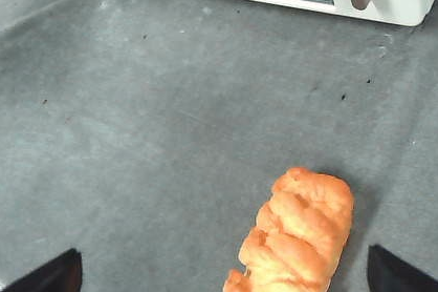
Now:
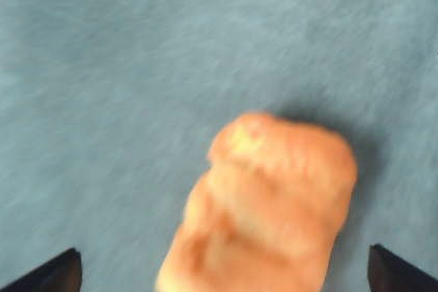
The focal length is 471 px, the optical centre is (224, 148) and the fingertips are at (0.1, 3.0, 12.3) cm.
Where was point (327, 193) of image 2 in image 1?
[334, 208]
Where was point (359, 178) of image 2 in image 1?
[362, 210]
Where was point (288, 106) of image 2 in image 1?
[322, 169]
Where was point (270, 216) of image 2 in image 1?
[302, 219]
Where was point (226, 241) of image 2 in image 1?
[278, 232]
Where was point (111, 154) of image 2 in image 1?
[215, 194]
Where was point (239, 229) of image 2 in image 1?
[285, 226]
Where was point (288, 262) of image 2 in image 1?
[311, 243]
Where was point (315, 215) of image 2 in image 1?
[327, 219]
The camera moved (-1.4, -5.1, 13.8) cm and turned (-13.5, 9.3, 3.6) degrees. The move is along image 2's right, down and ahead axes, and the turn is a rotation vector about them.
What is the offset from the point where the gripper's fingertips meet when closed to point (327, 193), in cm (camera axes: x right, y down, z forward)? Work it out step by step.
In image 1: (334, 208)
Lens distortion: small
Without the rotation = (334, 208) rotated by (13.5, -9.3, -3.6) degrees = (255, 92)
Shift in y = 92 - 193 = -101 px
Pixels from centre = 92 - 148 = -56 px
Depth = (focal length × move down - pixels from centre × move ahead) / shift = (471 × (-5.1) - (-56) × 13.8) / (-101) = (-2402.1 - (-772.8)) / (-101) = -1629.3 / (-101) = 16.1 cm
Right of the camera = (x - centre x) × depth / focal length = (327 - 224) × 16.1 / 471 = 3.5 cm
Down from the camera = (y - centre y) × depth / focal length = (193 - 148) × 16.1 / 471 = 1.5 cm
Offset = (right, down, depth) - fingertips = (3.5, 1.5, 16.1) - (0.1, 3.0, 12.3) = (3.4, -1.5, 3.8) cm
Would closing now pinch that exact spot? no
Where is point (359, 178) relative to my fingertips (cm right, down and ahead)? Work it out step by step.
In image 1: (362, 210)
Lens distortion: small
Without the rotation = (362, 210) rotated by (13.5, -9.3, -3.6) degrees = (282, 92)
Shift in y = 92 - 178 = -86 px
Pixels from centre = 92 - 148 = -56 px
Depth = (focal length × move down - pixels from centre × move ahead) / shift = (471 × (-5.1) - (-56) × 13.8) / (-86) = (-2402.1 - (-772.8)) / (-86) = -1629.3 / (-86) = 18.9 cm
Right of the camera = (x - centre x) × depth / focal length = (359 - 224) × 18.9 / 471 = 5.4 cm
Down from the camera = (y - centre y) × depth / focal length = (178 - 148) × 18.9 / 471 = 1.2 cm
Offset = (right, down, depth) - fingertips = (5.4, 1.2, 18.9) - (0.1, 3.0, 12.3) = (5.3, -1.8, 6.6) cm
Would closing now pinch that exact spot? no
